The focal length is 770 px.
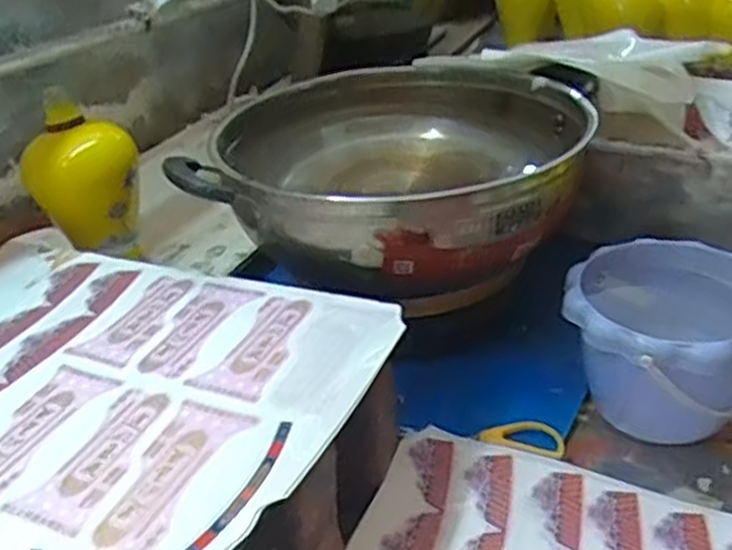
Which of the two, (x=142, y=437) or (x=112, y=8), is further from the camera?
(x=112, y=8)

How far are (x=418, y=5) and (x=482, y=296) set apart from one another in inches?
30.39

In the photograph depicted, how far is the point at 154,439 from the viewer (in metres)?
0.45

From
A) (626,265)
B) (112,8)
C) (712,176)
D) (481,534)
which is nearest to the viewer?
(481,534)

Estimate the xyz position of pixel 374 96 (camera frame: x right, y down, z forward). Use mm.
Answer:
(9, -188, 810)

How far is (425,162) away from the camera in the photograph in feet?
2.38

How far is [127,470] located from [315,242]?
233 millimetres

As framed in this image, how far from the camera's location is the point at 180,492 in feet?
1.35

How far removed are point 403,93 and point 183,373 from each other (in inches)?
17.00

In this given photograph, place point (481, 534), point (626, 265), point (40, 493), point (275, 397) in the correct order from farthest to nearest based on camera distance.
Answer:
point (626, 265) → point (481, 534) → point (275, 397) → point (40, 493)

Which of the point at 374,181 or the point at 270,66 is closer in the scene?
the point at 374,181

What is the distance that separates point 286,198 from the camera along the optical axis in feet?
1.90

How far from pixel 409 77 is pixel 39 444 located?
522mm

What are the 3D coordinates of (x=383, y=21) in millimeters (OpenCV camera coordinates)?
(30, -438, 1329)

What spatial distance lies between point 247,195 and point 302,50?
77.0cm

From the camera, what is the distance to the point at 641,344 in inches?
20.90

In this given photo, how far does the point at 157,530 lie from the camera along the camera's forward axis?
392 millimetres

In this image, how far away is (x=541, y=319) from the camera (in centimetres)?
76.5

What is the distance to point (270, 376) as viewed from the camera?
485 mm

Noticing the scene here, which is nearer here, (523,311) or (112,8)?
(523,311)

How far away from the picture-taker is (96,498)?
0.42 m

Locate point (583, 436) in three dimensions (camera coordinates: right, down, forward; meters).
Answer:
(0.175, 0.129, 0.617)

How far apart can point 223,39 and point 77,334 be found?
2.814ft
